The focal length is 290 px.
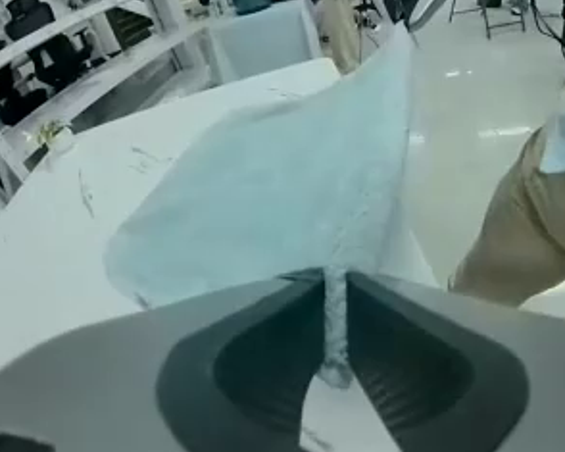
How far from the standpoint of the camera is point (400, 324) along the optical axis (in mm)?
82

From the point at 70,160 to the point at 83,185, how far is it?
0.146 metres

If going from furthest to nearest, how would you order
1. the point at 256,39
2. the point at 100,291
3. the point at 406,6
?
the point at 256,39
the point at 100,291
the point at 406,6

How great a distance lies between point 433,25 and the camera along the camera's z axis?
2.102 metres

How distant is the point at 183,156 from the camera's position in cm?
39.0

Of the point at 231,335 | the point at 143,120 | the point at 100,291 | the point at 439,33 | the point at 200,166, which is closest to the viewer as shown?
the point at 231,335

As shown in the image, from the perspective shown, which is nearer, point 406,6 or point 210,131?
point 406,6

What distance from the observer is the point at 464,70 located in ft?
5.023

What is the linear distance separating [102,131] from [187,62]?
8.145 ft

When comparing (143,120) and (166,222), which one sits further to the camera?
(143,120)

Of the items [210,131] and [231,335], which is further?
[210,131]

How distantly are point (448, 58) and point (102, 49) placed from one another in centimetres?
455.9

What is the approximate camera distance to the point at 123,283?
288 millimetres

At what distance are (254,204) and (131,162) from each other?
0.271 meters

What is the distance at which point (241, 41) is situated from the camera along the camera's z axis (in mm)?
1514

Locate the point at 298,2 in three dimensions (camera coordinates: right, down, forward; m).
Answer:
(0.056, -1.275, 1.350)

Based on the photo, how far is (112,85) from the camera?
1.372 metres

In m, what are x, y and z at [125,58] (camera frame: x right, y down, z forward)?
(-1.128, -1.063, 1.688)

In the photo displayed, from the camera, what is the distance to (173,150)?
422 mm

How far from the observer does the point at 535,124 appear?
107.5 cm

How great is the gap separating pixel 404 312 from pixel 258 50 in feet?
5.990

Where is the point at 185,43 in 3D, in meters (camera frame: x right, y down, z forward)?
(-1.016, -1.700, 2.420)

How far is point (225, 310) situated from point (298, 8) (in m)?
1.757
